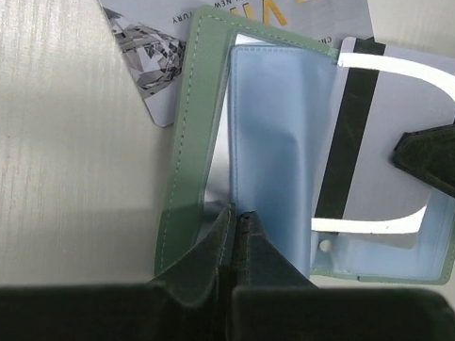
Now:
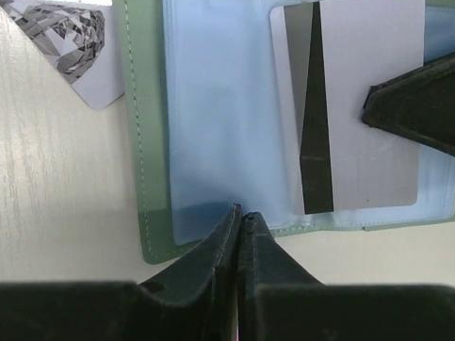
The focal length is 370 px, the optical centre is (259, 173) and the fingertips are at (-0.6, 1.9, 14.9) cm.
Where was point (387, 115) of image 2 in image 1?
[416, 158]
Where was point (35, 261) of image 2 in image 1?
[48, 270]
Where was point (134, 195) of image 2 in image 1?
[160, 210]
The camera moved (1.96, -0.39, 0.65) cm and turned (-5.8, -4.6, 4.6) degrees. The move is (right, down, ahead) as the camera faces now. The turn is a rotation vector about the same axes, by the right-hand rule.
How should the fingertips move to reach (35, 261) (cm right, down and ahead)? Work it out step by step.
In image 1: (48, 270)
Lens distortion: small
Without the rotation = (48, 270) rotated by (5.8, 4.6, -4.6) degrees = (96, 242)
Shift in x = 96 − 35 = 61 px
Pixels from centre = 96 − 259 = -163 px
Depth = (focal length × move right − pixels from centre × move ahead) ÷ shift = (370 × 1.96 − (-163) × 0.65) ÷ 61 = (725.2 − (-105.95)) ÷ 61 = 831.15 ÷ 61 = 13.6 cm
Right of the camera = (x − centre x) × depth ÷ focal length = (35 − 259) × 13.6 ÷ 370 = -8.2 cm
Down from the camera = (y − centre y) × depth ÷ focal length = (261 − 173) × 13.6 ÷ 370 = 3.2 cm
Offset = (right, down, depth) − fingertips = (-8.2, 3.2, 13.6) − (-0.6, 1.9, 14.9) = (-7.6, 1.3, -1.3) cm
Between the fingers? no
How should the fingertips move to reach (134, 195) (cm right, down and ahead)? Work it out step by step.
In image 1: (160, 210)
Lens distortion: small
Without the rotation = (160, 210) rotated by (5.8, 4.6, -4.6) degrees = (193, 179)
Shift in x = 193 − 134 = 59 px
Pixels from centre = 193 − 259 = -66 px
Depth = (focal length × move right − pixels from centre × move ahead) ÷ shift = (370 × 1.96 − (-66) × 0.65) ÷ 59 = (725.2 − (-42.9)) ÷ 59 = 768.1 ÷ 59 = 13.0 cm
Right of the camera = (x − centre x) × depth ÷ focal length = (134 − 259) × 13.0 ÷ 370 = -4.4 cm
Down from the camera = (y − centre y) × depth ÷ focal length = (195 − 173) × 13.0 ÷ 370 = 0.8 cm
Offset = (right, down, depth) − fingertips = (-4.4, 0.8, 13.0) − (-0.6, 1.9, 14.9) = (-3.8, -1.1, -1.9) cm
Between the fingers? no
